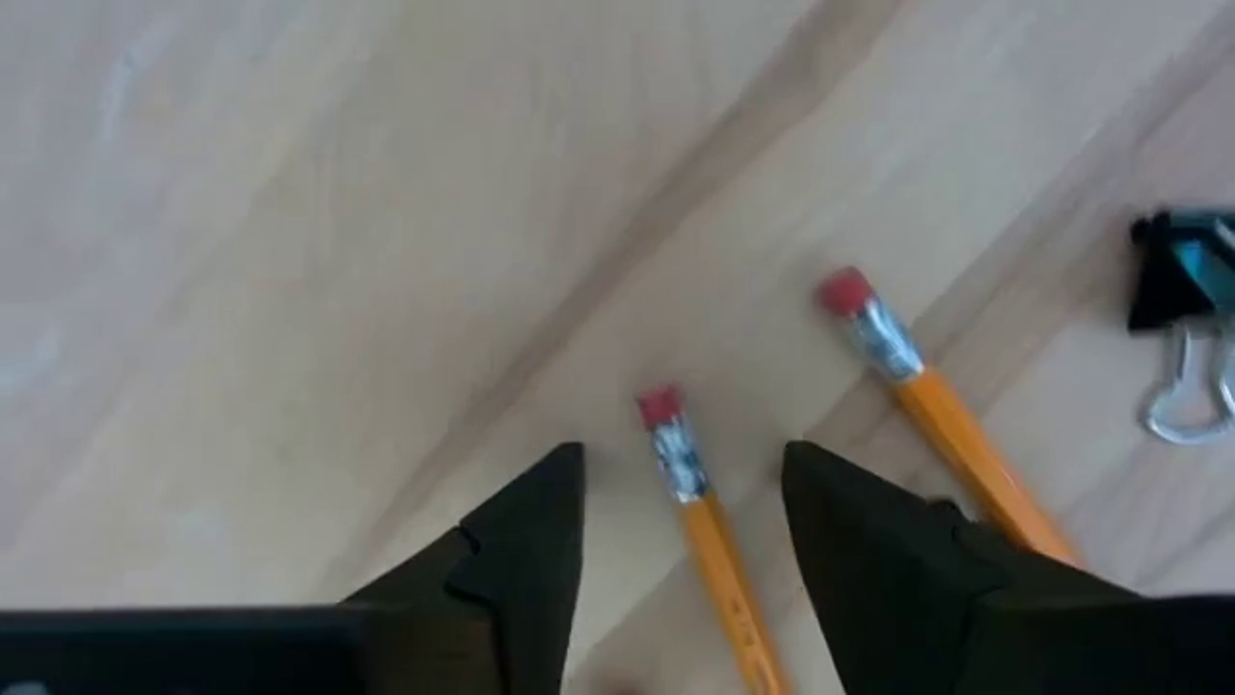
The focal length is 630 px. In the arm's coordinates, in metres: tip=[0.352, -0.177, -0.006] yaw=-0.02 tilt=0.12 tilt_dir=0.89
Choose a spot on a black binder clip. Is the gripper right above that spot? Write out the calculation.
Black binder clip: pixel (1181, 238)
Where the gripper would land: (680, 464)
Offset right in the picture ~ 0.083 m
Offset up in the picture ~ 0.039 m
Picture right, in the arm's axes = (cos(yaw), sin(yaw)) = (cos(-0.02), sin(-0.02)) = (1.000, -0.020)
Picture up, in the arm's axes = (-sin(yaw), cos(yaw)) = (0.020, 1.000)
Move = offset right * picture right + offset up * picture up = 0.083 * (1.000, -0.020) + 0.039 * (0.020, 1.000) = (0.084, 0.037) m
Target = tip + move = (0.352, -0.177) + (0.084, 0.037) = (0.436, -0.140) m
Distance to move = sqrt(0.084**2 + 0.037**2) = 0.092 m
Lined up (within 0.02 m)? 0.092 >= 0.02, so no
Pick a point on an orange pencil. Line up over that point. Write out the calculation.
Orange pencil: pixel (946, 421)
Where the gripper would land: (680, 464)
Offset right in the picture ~ 0.045 m
Offset up in the picture ~ 0.008 m
Picture right, in the arm's axes = (cos(yaw), sin(yaw)) = (cos(-0.02), sin(-0.02)) = (1.000, -0.020)
Picture up, in the arm's axes = (-sin(yaw), cos(yaw)) = (0.020, 1.000)
Move = offset right * picture right + offset up * picture up = 0.045 * (1.000, -0.020) + 0.008 * (0.020, 1.000) = (0.045, 0.007) m
Target = tip + move = (0.352, -0.177) + (0.045, 0.007) = (0.397, -0.170) m
Distance to move = sqrt(0.045**2 + 0.007**2) = 0.046 m
Already lined up (within 0.02 m)? 0.046 >= 0.02, so no
